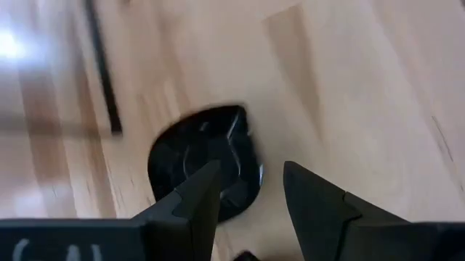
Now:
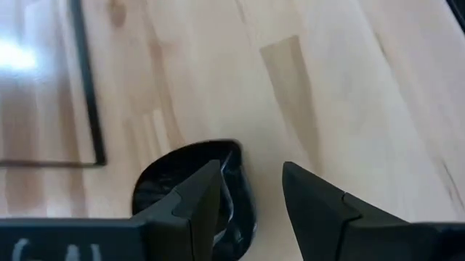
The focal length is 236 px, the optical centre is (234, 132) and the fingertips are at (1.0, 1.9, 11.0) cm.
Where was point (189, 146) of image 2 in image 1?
[198, 113]
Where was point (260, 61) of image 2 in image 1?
[262, 32]
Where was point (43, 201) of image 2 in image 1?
[66, 169]
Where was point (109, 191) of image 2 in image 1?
[126, 158]
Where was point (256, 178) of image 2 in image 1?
[261, 137]
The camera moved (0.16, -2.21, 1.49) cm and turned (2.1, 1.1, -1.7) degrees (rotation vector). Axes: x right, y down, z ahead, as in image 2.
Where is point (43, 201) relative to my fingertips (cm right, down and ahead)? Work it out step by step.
In image 1: (66, 169)
Lens distortion: small
With the camera's turn undone = (66, 169) rotated by (-2.1, -1.1, 1.7) degrees = (57, 173)
Disparity in y = 173 - 201 = -28 px
Pixels from centre = 173 - 132 = 41 px
Depth = (focal length × move down - pixels from centre × move ahead) / disparity = (236 × (-2.21) - 41 × 1.49) / (-28) = (-521.56 - 61.09) / (-28) = -582.65 / (-28) = 20.8 cm
Right of the camera ≈ -17.1 cm
Down from the camera ≈ 6.2 cm
Offset = (right, down, depth) - fingertips = (-17.1, 6.2, 20.8) - (1.0, 1.9, 11.0) = (-18.1, 4.3, 9.8) cm
Between the fingers? no
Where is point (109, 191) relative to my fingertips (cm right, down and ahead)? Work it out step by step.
In image 1: (126, 158)
Lens distortion: small
With the camera's turn undone = (126, 158) rotated by (-2.1, -1.1, 1.7) degrees = (119, 164)
Disparity in y = 164 - 191 = -27 px
Pixels from centre = 164 - 132 = 32 px
Depth = (focal length × move down - pixels from centre × move ahead) / disparity = (236 × (-2.21) - 32 × 1.49) / (-27) = (-521.56 - 47.68) / (-27) = -569.24 / (-27) = 21.1 cm
Right of the camera = (x - centre x) × depth / focal length = (109 - 234) × 21.1 / 236 = -11.2 cm
Down from the camera = (y - centre y) × depth / focal length = (191 - 132) × 21.1 / 236 = 5.3 cm
Offset = (right, down, depth) - fingertips = (-11.2, 5.3, 21.1) - (1.0, 1.9, 11.0) = (-12.2, 3.4, 10.1) cm
Between the fingers? no
